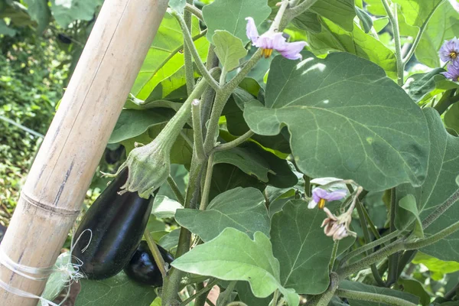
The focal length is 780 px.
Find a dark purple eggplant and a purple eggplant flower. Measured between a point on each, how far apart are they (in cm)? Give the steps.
Dark purple eggplant: pixel (111, 230), depth ≈ 78.9 cm
Purple eggplant flower: pixel (273, 42), depth ≈ 70.8 cm
Difference across the image ≈ 23.9 cm
Depth difference = 78.9 - 70.8 = 8.1 cm
Distance = sqrt(difference across the image^2 + depth difference^2) = sqrt(23.9^2 + 8.1^2) = 25.2 cm
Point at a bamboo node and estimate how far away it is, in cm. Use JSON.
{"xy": [48, 206], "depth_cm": 75.7}
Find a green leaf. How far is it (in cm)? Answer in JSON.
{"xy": [343, 121], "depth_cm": 75.6}
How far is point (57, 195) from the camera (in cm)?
75.7
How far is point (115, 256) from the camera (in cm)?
79.4
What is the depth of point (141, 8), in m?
0.755
